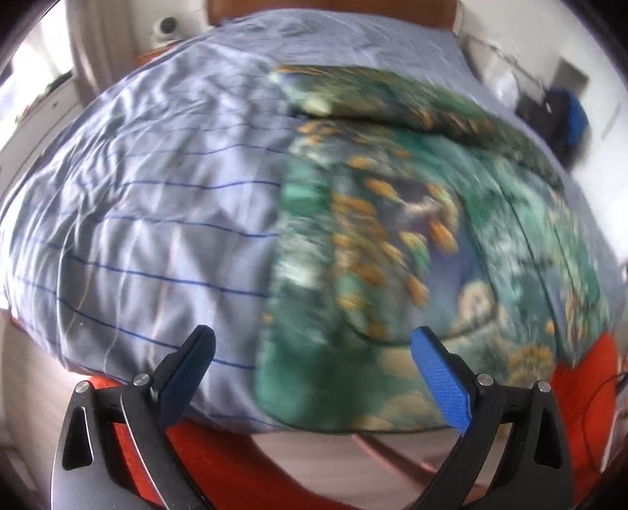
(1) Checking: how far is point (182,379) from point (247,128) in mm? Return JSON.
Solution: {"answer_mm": 274}
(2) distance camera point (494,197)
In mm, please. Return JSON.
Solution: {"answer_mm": 236}
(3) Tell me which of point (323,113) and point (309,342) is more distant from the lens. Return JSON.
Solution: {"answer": "point (323,113)"}
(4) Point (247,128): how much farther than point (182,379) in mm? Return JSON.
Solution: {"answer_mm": 182}
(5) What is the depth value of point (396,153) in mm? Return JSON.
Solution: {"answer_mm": 240}
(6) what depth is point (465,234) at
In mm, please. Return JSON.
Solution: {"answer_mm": 199}
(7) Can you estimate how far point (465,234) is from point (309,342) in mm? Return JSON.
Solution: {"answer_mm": 175}
